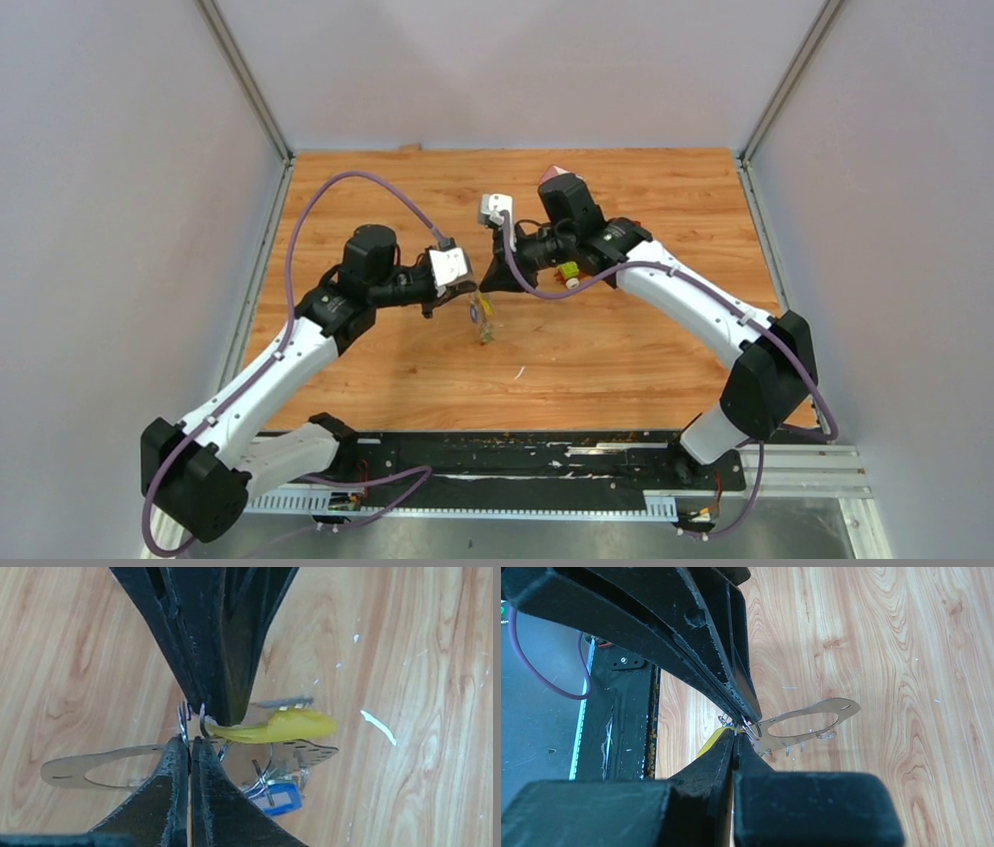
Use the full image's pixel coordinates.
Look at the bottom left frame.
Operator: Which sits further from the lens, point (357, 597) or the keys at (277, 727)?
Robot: point (357, 597)
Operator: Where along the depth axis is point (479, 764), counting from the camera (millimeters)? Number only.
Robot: 342
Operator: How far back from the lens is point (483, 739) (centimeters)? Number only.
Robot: 34.6
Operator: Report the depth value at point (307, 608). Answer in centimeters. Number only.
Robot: 39.1
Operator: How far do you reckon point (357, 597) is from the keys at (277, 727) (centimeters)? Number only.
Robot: 27.2
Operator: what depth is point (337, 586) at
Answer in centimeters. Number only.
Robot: 39.3
